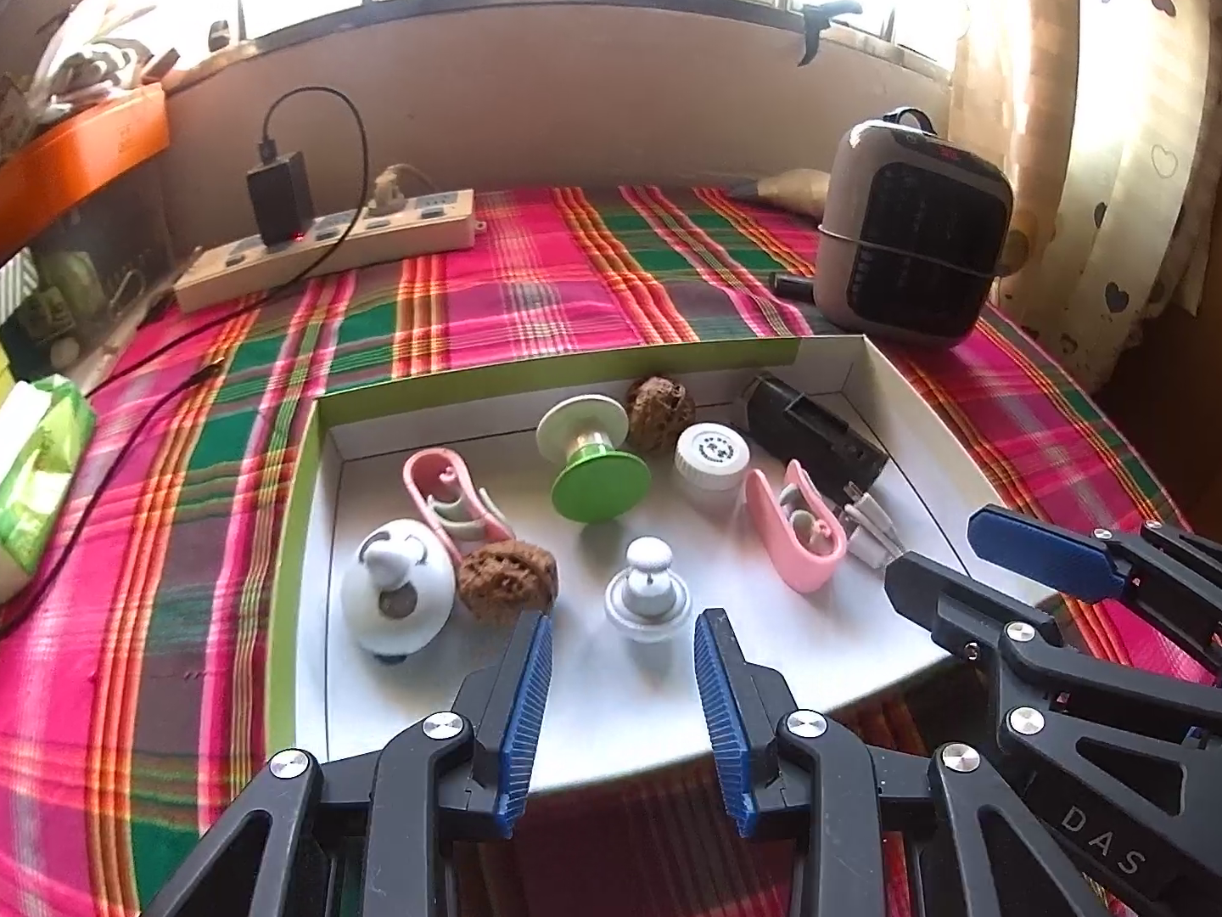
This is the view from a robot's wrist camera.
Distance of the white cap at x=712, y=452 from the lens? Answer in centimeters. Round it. Approximately 18cm.
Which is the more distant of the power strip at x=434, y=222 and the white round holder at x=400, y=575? The power strip is the farther one.
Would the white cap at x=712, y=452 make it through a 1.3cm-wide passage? Nope.
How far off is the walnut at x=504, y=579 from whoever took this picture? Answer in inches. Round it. I'd estimate 6in.
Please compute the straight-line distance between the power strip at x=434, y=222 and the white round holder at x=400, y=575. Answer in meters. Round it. Somewhere around 0.28m.
